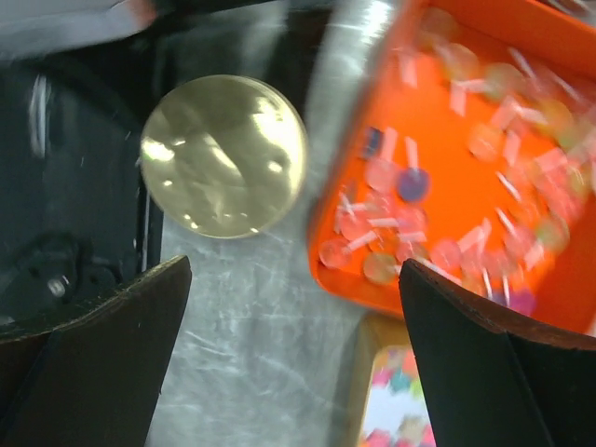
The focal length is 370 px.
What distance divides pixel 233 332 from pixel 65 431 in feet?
0.677

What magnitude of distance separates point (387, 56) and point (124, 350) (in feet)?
0.742

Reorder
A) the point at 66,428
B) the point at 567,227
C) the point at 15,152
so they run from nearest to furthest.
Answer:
the point at 66,428 < the point at 15,152 < the point at 567,227

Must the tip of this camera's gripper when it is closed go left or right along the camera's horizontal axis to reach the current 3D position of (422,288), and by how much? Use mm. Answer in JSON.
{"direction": "right", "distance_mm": 43}

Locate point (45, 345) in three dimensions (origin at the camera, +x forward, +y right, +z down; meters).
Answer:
(0.069, -0.050, 0.024)

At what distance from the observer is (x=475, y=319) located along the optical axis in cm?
8.4

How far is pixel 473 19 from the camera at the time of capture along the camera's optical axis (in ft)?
0.730

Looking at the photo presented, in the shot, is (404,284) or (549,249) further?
(549,249)

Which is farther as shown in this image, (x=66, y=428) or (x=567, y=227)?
(x=567, y=227)

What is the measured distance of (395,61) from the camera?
0.239 meters

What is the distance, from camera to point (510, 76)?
24.1 cm

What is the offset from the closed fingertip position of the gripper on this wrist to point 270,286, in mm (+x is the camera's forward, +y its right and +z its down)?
(123, -21, 29)

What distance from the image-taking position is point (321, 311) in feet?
0.914

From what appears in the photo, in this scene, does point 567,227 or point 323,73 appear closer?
point 323,73

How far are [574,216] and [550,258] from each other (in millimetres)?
34

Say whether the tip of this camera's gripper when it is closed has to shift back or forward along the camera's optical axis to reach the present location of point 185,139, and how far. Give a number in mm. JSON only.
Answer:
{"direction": "forward", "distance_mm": 33}

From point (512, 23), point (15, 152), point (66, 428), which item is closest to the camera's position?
point (66, 428)

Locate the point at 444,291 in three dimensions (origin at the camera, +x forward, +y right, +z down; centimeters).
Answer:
(10.5, 4.0, 2.0)

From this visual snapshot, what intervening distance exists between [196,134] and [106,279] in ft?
0.463

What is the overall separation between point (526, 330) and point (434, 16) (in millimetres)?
218

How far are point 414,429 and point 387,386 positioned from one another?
0.168 feet

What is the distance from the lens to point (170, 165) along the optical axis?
0.184 metres

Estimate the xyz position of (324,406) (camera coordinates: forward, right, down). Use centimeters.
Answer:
(29.7, 1.6, 15.1)

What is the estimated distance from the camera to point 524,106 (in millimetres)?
246

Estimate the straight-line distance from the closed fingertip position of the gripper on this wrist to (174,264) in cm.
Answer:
4.5

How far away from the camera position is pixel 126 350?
99mm

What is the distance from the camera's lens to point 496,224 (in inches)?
10.43
